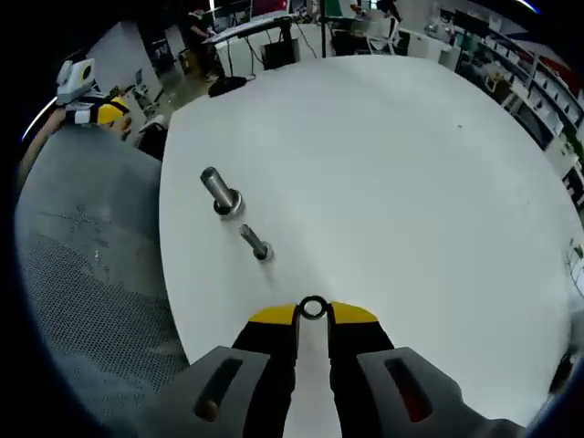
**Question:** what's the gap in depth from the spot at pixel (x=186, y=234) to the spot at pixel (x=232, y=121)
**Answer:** ~12.3 cm

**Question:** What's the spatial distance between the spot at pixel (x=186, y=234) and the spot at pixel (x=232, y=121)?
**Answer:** ~26.1 cm

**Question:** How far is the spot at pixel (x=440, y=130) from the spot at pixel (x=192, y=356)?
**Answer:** ~59.2 cm

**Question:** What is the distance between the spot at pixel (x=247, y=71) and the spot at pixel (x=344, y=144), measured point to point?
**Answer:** ~212.4 cm

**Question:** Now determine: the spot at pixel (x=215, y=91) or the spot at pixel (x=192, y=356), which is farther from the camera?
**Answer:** the spot at pixel (x=215, y=91)

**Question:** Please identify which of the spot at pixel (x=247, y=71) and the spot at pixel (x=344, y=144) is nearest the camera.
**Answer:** the spot at pixel (x=344, y=144)

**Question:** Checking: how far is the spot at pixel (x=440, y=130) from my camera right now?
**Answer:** ~32.0 cm

